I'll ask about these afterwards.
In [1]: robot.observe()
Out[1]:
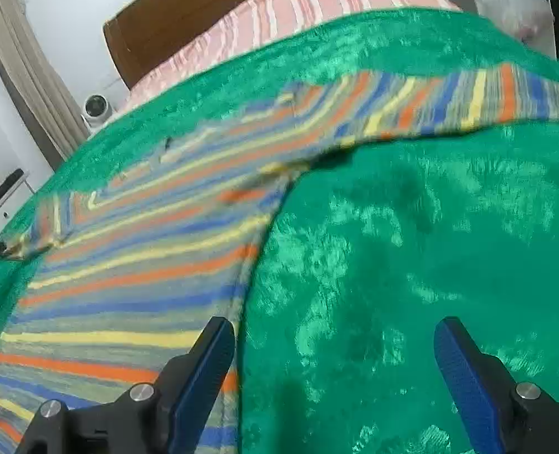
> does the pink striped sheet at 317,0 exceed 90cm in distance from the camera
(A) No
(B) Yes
B
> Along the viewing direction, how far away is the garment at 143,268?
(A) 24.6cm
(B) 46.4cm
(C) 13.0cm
A
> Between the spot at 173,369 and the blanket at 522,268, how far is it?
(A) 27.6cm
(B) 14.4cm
B
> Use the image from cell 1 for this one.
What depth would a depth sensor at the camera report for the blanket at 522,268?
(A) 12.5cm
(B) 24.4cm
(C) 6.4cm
A
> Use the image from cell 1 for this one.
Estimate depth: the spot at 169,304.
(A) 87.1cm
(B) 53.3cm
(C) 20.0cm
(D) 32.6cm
C
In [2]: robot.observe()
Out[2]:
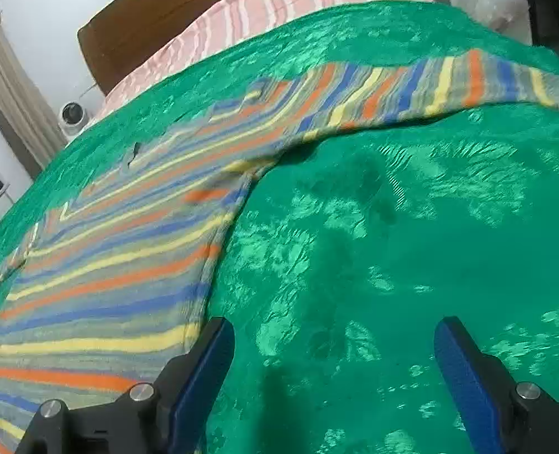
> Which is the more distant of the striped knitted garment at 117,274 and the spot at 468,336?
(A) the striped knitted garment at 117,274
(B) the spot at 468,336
A
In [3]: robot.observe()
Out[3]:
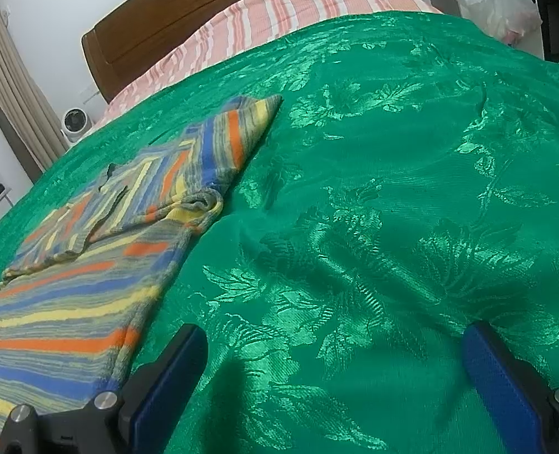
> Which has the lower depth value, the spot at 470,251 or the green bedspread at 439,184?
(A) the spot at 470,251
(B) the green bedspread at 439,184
A
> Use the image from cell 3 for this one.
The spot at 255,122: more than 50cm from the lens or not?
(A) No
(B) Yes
A
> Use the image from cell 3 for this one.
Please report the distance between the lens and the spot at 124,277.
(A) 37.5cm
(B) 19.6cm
B
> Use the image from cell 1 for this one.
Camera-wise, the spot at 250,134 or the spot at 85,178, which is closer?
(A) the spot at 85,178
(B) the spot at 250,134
B
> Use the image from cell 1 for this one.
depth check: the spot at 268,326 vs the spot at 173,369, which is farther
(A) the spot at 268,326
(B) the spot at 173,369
A
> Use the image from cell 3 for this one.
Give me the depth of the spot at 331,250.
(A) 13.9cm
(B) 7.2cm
A
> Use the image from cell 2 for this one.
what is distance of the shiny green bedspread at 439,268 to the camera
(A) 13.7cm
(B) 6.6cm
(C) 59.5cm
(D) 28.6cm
A
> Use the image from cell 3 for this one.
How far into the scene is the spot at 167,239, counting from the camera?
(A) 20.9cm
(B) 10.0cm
A
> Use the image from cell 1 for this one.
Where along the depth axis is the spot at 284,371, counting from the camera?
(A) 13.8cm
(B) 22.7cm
A
